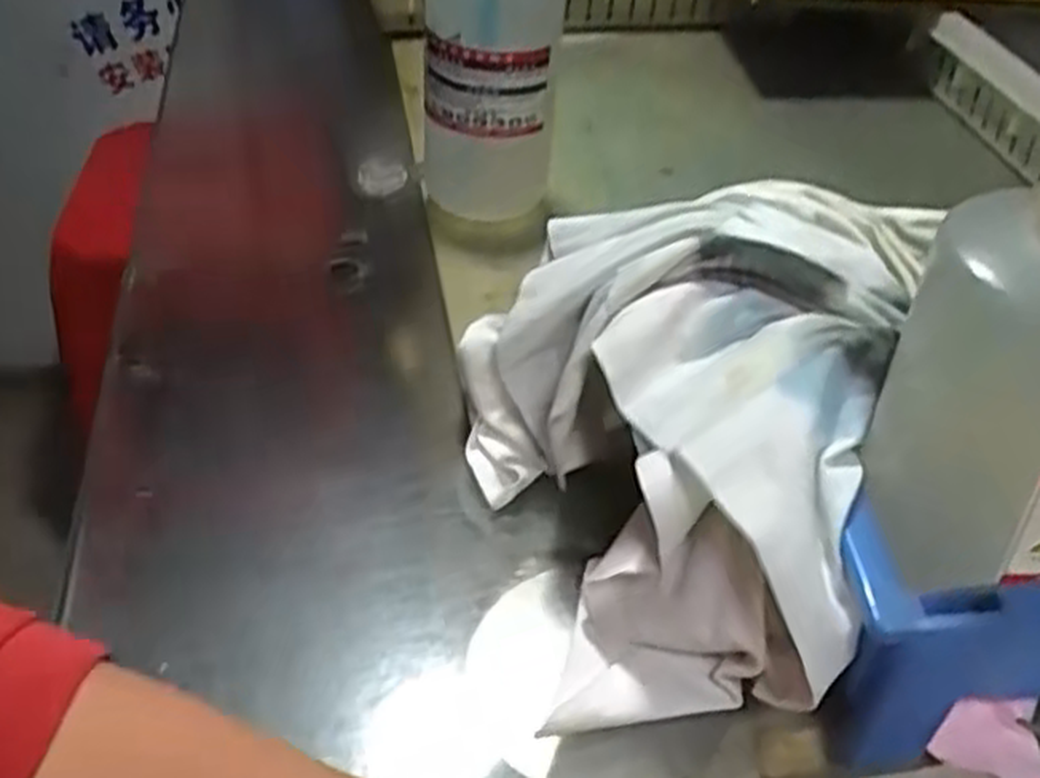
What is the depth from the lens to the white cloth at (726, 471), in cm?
36.0
